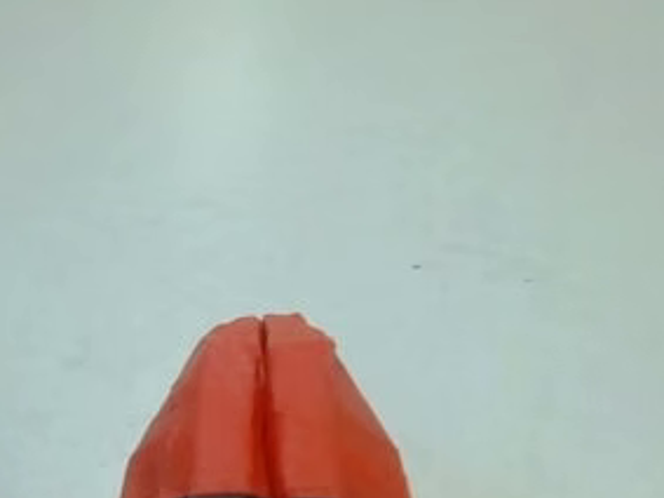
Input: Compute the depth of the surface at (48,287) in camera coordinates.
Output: Approximately 9.2in.
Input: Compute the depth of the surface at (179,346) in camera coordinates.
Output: Approximately 8.3in.
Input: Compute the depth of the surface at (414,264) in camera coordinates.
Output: Approximately 10.4in.
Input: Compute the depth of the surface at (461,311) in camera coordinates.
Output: Approximately 9.4in.
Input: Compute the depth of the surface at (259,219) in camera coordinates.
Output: Approximately 11.2in.
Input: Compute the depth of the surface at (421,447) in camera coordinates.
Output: Approximately 7.1in.
